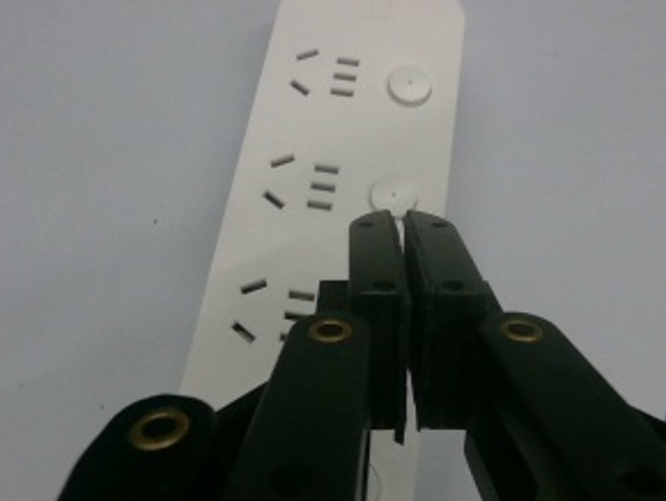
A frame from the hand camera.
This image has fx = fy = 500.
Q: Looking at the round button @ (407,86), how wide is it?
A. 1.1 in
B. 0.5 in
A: B
